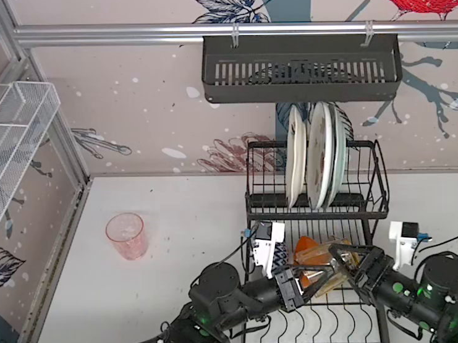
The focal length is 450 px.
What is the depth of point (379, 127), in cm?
116.8
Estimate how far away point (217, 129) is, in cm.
116.8
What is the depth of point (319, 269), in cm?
72.2
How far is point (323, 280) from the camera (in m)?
0.721
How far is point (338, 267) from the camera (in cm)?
72.9
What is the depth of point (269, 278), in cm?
69.5
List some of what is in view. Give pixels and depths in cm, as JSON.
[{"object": "cream white plate", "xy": [296, 136], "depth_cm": 76.2}, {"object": "pink plastic cup", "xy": [128, 232], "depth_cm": 102.1}, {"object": "mint green plate", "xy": [331, 129], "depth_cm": 76.8}]
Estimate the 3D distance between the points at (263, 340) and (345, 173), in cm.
37.6
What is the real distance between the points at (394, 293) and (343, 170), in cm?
23.4
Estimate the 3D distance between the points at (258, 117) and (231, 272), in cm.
60.8
